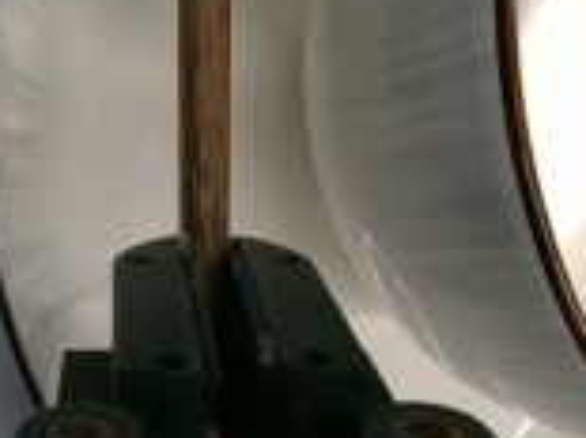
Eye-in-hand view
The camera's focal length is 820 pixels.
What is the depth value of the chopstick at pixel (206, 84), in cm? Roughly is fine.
10 cm.
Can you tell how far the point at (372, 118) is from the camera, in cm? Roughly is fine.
11 cm.
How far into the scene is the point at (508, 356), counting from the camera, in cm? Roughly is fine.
11 cm.
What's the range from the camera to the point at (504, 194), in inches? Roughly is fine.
4 in.
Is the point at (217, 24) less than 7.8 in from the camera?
Yes.
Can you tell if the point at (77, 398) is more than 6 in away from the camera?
No.
